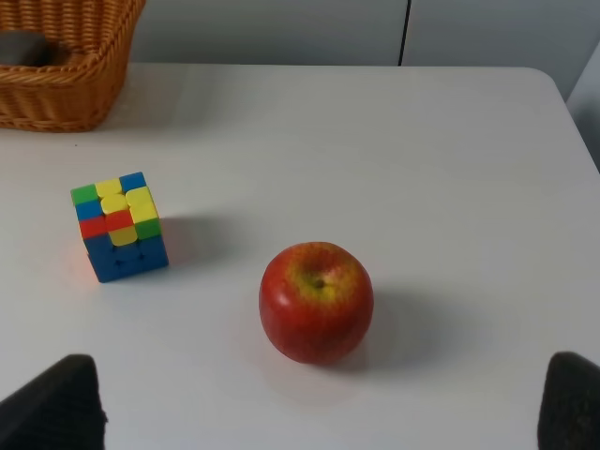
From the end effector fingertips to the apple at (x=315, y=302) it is 231 mm.
